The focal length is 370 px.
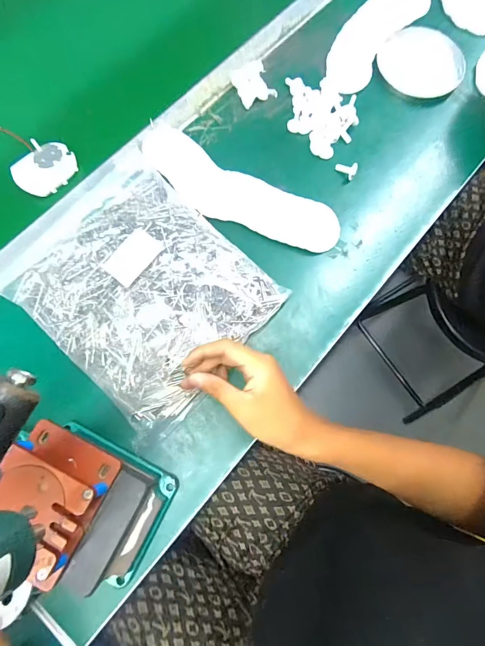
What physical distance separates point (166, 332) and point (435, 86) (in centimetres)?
53.0

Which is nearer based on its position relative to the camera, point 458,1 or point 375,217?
point 375,217

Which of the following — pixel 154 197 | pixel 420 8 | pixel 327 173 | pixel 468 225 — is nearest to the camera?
pixel 154 197

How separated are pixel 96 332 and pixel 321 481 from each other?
15.74 inches

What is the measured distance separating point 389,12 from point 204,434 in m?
0.662

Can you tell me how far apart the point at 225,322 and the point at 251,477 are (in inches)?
10.85

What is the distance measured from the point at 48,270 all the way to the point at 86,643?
0.379m

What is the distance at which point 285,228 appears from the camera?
463 mm

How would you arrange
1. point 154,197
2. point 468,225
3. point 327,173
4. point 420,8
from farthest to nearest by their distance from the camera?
point 468,225, point 420,8, point 327,173, point 154,197

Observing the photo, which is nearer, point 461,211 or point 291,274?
point 291,274

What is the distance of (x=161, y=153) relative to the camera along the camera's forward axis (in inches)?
19.31

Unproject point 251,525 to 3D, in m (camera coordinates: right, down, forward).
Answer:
(0.013, 0.295, 0.531)

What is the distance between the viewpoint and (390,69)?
0.536m

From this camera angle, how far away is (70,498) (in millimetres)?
289

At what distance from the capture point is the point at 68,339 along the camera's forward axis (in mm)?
406

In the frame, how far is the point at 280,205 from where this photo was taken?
46.5cm

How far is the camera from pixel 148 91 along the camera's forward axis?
623mm

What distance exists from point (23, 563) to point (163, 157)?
1.499 ft

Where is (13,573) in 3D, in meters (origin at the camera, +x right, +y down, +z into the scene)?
(-0.122, 0.133, 0.194)

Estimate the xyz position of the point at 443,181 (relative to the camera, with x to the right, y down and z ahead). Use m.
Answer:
(0.275, -0.194, 0.498)

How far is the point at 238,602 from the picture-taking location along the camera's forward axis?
52.2 cm

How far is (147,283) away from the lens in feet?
1.317

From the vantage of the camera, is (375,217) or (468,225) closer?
(375,217)
